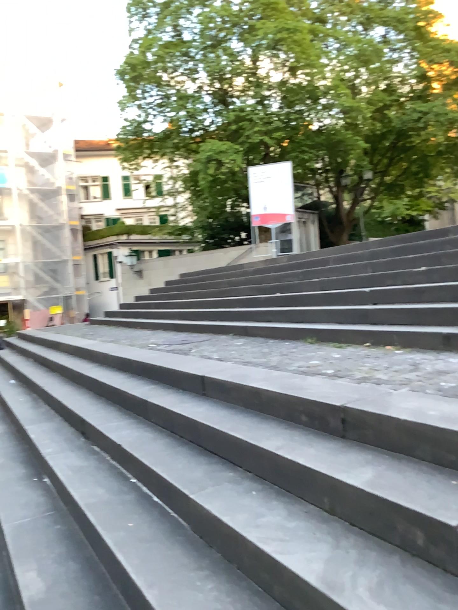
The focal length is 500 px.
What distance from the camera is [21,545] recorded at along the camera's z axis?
7.95 feet

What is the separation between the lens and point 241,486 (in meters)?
2.12

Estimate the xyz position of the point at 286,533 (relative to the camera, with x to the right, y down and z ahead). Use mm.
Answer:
(195, 790, 1687)

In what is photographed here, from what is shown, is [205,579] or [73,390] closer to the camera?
[205,579]

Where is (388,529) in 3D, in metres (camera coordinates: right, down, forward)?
(0.50, 0.71, 1.56)

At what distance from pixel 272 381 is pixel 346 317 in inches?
83.2

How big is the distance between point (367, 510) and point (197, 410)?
155cm

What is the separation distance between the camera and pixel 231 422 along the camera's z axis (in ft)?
8.78

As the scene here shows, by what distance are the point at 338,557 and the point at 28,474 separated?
2.62 meters

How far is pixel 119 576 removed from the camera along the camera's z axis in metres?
2.00

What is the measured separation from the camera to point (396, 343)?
3.85 m

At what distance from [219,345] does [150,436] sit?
5.72 ft

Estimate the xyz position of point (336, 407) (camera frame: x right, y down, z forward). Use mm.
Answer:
(469, 473, 2180)

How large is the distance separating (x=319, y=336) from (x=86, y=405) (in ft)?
6.93

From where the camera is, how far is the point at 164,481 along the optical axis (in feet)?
7.74

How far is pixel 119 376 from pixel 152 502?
215cm

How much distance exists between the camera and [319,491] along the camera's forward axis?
1.84m

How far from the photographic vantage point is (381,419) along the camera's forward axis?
6.51 ft

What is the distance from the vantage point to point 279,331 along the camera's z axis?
16.3 feet
